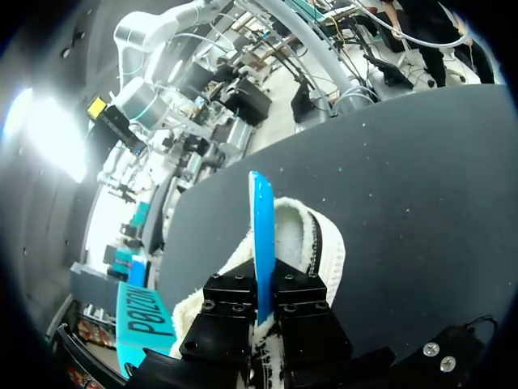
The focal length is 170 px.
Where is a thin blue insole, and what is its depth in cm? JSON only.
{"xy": [260, 236], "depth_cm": 8.8}
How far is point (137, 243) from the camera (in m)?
3.592
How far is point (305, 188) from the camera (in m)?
0.194
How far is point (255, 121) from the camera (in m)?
2.070
